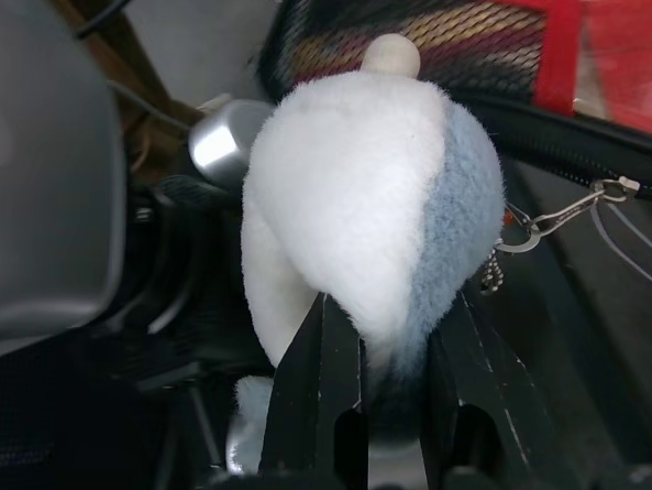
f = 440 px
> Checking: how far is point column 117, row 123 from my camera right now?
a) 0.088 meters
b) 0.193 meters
b
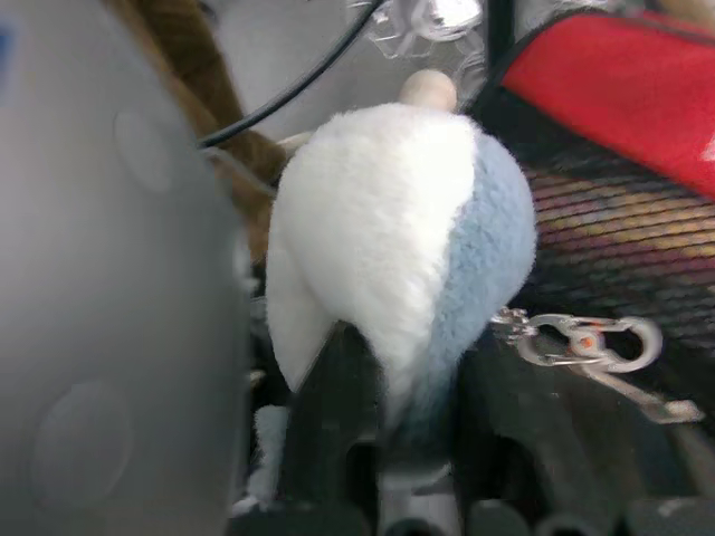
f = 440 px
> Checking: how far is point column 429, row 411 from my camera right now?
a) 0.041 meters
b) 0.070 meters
b
